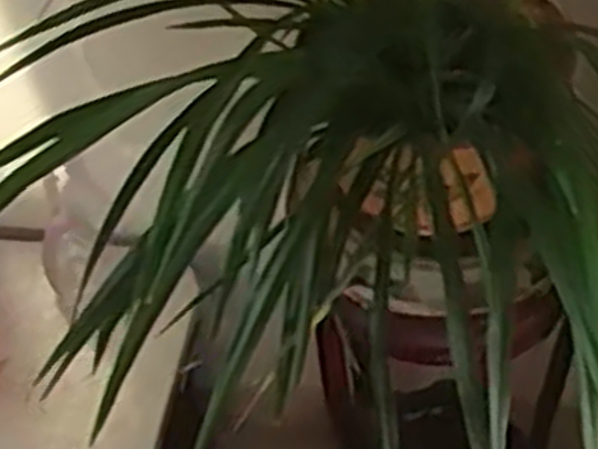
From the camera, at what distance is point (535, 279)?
2.974 feet

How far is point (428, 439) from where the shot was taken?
136.2 cm

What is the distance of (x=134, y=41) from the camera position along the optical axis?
4.036 feet

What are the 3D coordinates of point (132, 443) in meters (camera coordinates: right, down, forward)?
(-0.186, 0.245, 1.173)

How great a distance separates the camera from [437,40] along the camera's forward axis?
0.739 metres

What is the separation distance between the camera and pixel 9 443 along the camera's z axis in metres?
1.163

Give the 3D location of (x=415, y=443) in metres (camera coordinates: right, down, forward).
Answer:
(0.152, 0.286, 1.367)

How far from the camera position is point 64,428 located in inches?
45.99

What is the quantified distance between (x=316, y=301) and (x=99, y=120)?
199mm

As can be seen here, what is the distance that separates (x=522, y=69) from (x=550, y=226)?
0.111 metres

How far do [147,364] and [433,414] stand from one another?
41.1 cm

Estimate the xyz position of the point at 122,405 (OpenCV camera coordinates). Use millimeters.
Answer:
(-195, 200, 1157)

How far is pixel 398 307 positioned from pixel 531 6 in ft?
0.936

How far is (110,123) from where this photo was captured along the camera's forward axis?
0.665 m

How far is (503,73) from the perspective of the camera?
28.30 inches

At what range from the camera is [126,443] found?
117.2 cm
